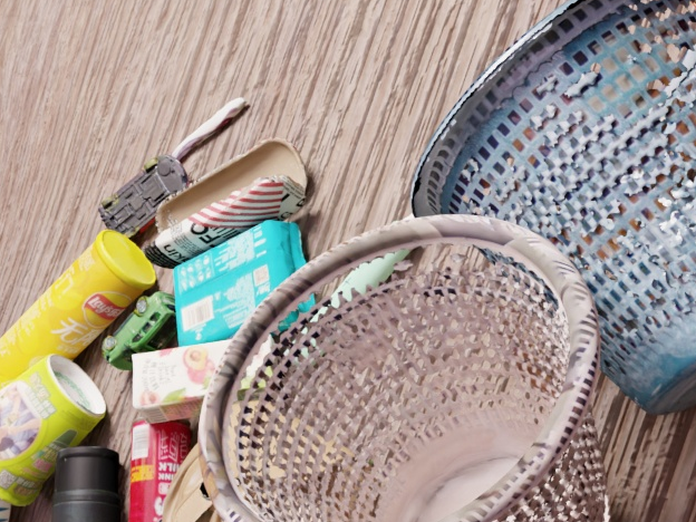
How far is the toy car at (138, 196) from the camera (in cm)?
101.1
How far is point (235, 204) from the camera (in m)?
0.883
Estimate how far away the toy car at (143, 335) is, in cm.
96.5
